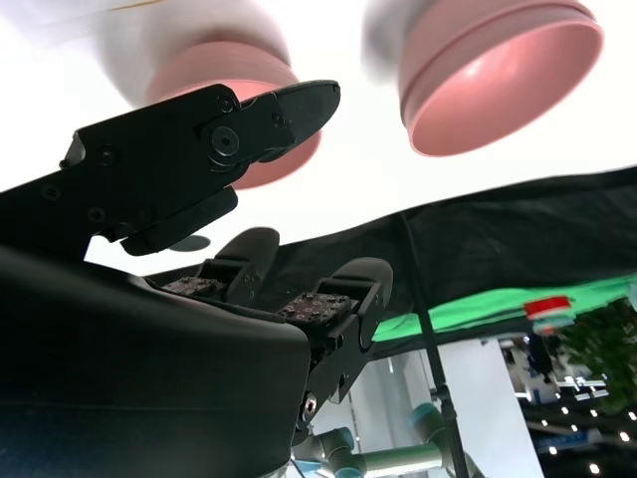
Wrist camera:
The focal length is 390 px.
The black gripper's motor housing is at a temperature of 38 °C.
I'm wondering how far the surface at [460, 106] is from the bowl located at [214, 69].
204 mm
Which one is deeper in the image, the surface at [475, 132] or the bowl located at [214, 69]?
the surface at [475, 132]
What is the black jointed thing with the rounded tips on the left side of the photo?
A robotic gripper
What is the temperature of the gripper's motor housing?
38 °C
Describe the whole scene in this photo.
A black robotic gripper reaches in from the left over a white surface with pink bowls on it. Beyond the surface there is dark fabric and a strip of bright green. In the background are a jointed robot arm, some greenery and a dark area dotted with lights.
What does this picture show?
It shows a close view of a black gripper above a white surface with pink bowls, with an indoor space in the background.
